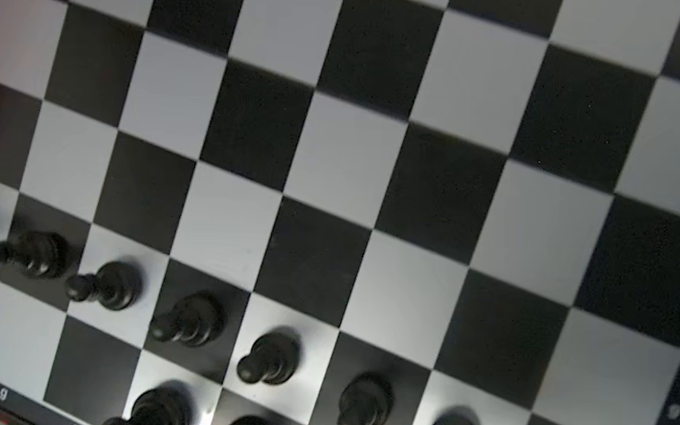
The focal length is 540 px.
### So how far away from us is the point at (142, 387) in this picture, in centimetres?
18.3 centimetres.

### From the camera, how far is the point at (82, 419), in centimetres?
About 18.8 centimetres from the camera.

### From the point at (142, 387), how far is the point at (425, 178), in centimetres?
It comes to 11.6 centimetres.

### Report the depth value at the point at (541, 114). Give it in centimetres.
The depth is 15.6 centimetres.

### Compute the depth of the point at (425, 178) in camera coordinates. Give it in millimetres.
About 163 millimetres.

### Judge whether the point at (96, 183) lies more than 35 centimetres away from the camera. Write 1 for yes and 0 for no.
0

